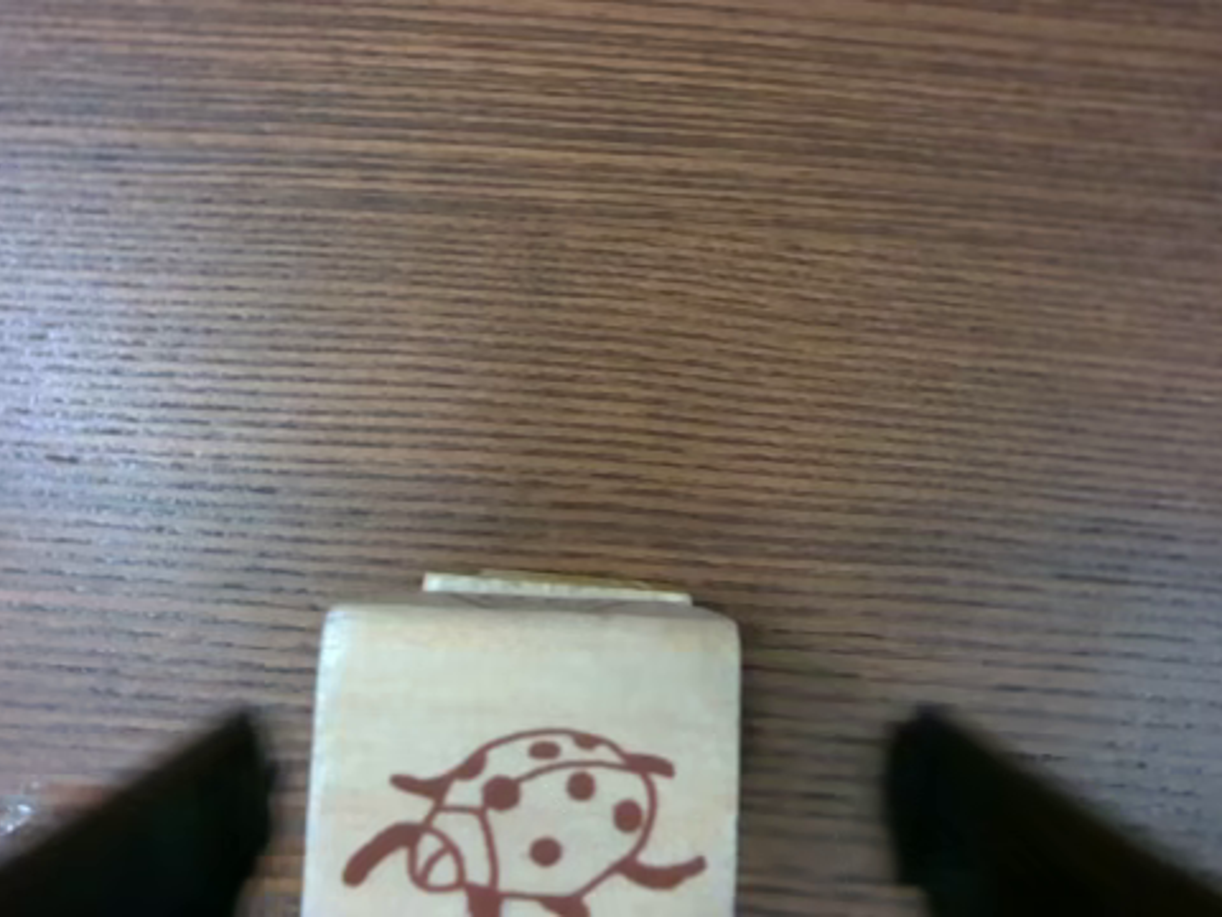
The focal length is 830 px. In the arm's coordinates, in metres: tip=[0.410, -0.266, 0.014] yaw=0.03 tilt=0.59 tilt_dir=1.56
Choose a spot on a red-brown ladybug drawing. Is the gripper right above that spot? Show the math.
Red-brown ladybug drawing: pixel (535, 826)
Going straight down, the gripper lands at: (583, 752)
Error right in the picture ≈ -0.004 m
Error up in the picture ≈ 0.002 m
Picture right, in the arm's axes = (cos(yaw), sin(yaw)) = (cos(0.03), sin(0.03)) = (1.000, 0.030)
Picture up, in the arm's axes = (-sin(yaw), cos(yaw)) = (-0.030, 1.000)
Move = error right · picture right + error up · picture up = -0.004 · (1.000, 0.030) + 0.002 · (-0.030, 1.000) = (-0.004, 0.002) m
Goal = tip + move = (0.410, -0.266) + (-0.004, 0.002) = (0.406, -0.264) m
Length of the move = √((-0.004)² + 0.002²) = 0.004 m
Lined up (within 0.02 m)? 0.004 < 0.02, so yes
